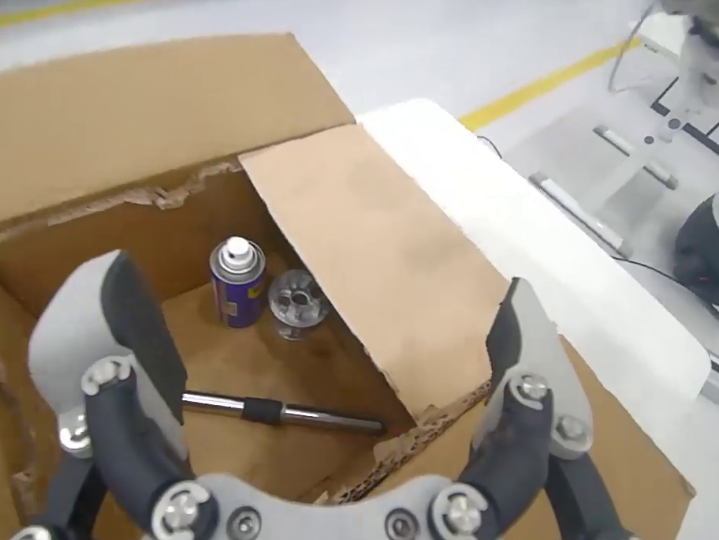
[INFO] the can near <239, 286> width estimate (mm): 42
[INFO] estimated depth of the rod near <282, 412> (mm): 318
